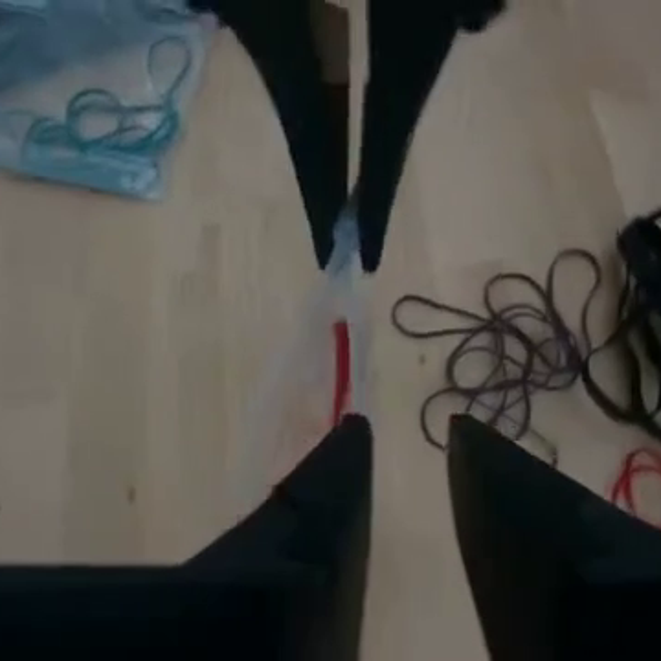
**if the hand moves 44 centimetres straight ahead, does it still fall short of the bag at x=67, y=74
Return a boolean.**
False

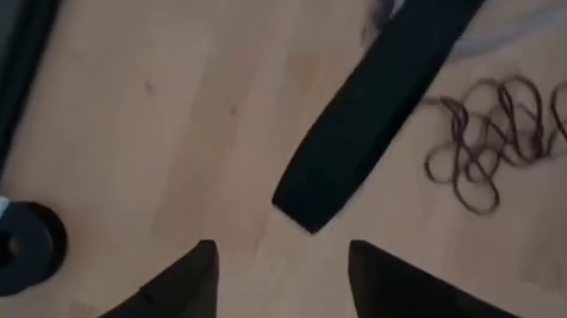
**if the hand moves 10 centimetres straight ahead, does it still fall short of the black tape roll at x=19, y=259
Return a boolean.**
True

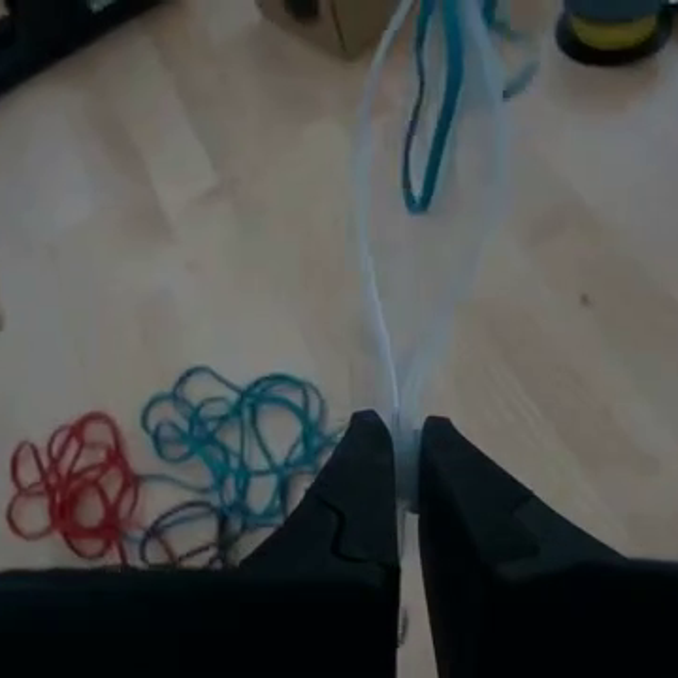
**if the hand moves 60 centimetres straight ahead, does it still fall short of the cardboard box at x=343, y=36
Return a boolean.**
False

